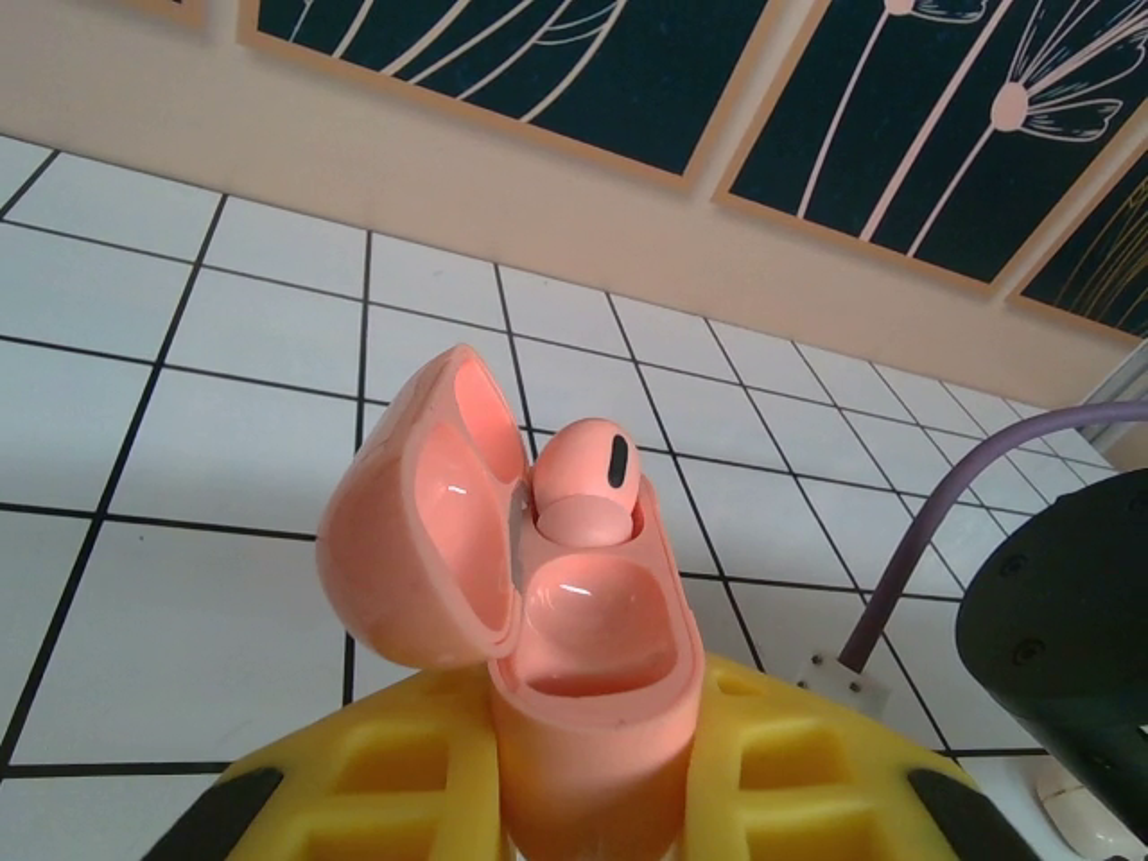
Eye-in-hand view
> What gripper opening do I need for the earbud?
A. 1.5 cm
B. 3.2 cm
A
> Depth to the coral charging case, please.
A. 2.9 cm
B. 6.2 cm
B
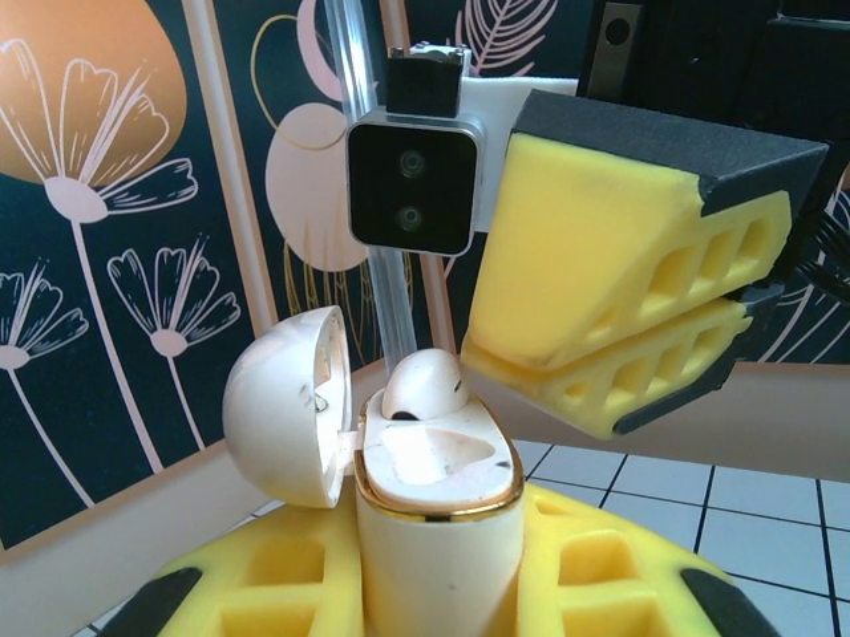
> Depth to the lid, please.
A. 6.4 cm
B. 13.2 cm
A
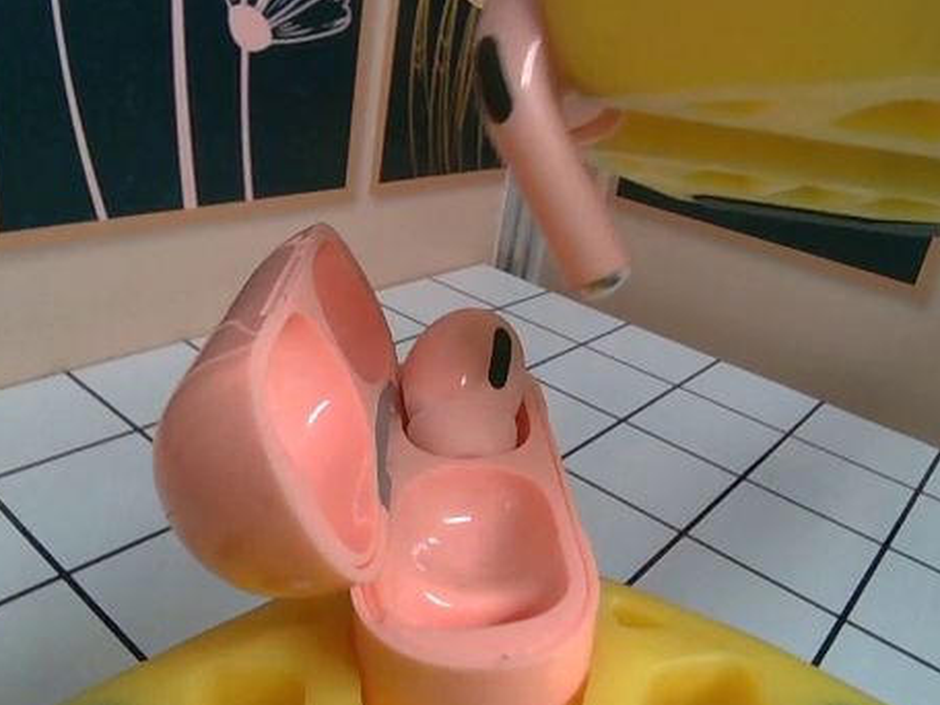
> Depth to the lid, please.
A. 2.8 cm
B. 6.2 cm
B
